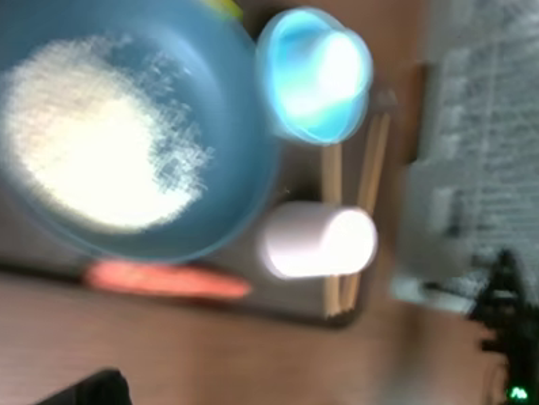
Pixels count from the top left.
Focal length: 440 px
how wide is the cup at (319, 237), more than 0.1m? Return a boolean. Answer: false
The length of the cup at (319, 237) is what? Answer: 0.112m
